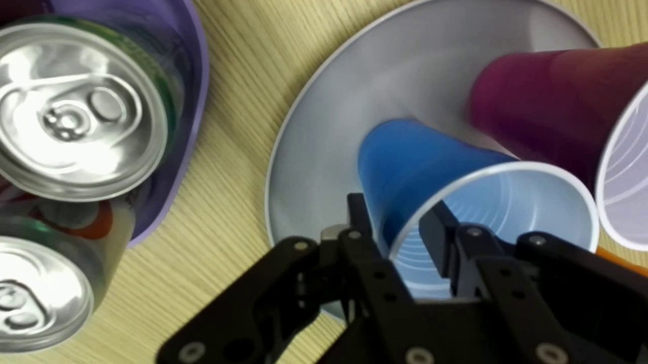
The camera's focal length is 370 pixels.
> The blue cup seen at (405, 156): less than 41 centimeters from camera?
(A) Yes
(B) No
A
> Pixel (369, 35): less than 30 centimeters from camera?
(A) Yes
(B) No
A
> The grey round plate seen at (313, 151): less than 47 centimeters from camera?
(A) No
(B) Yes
B
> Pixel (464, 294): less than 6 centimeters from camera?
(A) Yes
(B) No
B
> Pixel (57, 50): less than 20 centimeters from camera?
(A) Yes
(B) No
A
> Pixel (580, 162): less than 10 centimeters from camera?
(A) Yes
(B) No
B
